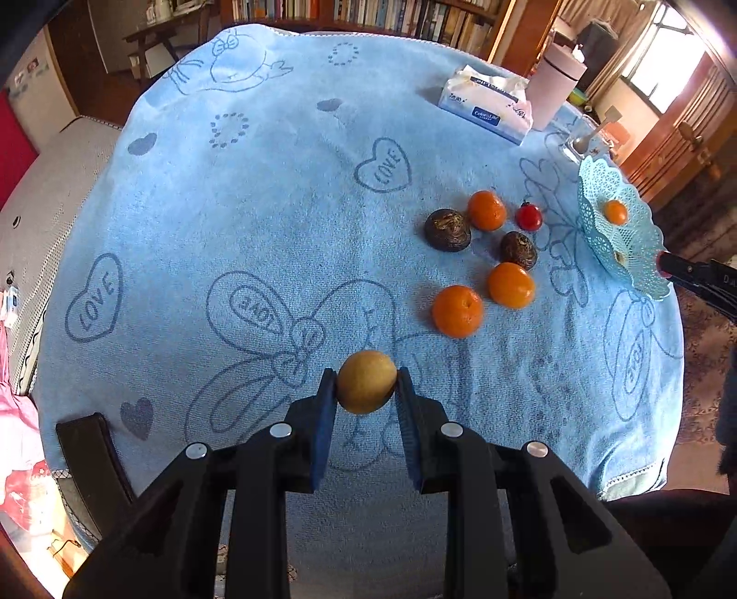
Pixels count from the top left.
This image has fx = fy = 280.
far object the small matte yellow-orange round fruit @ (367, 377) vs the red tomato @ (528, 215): red tomato
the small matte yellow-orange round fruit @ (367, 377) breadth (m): 0.023
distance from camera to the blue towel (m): 0.220
